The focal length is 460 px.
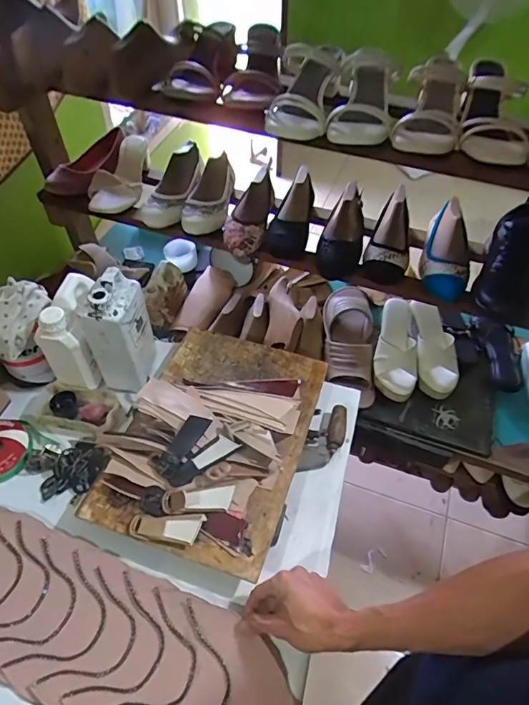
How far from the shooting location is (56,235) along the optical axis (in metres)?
1.331

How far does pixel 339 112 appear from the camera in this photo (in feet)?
2.165

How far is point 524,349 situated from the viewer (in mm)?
1041

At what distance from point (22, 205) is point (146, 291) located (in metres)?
0.542

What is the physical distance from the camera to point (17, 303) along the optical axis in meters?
0.716

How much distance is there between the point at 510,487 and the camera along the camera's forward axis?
1.027 meters

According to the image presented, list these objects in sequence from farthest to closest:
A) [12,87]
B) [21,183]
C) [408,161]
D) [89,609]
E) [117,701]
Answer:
[21,183], [12,87], [408,161], [89,609], [117,701]

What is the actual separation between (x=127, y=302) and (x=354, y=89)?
49.2 cm

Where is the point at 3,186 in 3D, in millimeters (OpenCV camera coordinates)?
(-680, -433, 1210)

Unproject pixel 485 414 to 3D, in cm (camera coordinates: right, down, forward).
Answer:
(45.3, 12.7, 95.5)

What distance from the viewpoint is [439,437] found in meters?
0.921

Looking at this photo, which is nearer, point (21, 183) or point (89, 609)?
point (89, 609)

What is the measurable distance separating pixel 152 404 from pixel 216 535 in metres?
0.205

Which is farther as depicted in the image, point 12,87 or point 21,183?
point 21,183

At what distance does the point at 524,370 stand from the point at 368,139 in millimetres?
668

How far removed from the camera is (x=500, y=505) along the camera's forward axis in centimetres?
118.2

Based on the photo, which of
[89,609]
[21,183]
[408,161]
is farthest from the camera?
[21,183]

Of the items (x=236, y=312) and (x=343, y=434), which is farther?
(x=236, y=312)

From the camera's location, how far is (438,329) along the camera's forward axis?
101.5 cm

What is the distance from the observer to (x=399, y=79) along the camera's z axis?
686 millimetres

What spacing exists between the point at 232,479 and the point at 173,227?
50.4 centimetres

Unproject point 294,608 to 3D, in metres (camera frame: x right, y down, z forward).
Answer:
(0.033, 0.284, 0.516)

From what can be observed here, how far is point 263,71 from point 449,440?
0.739 metres
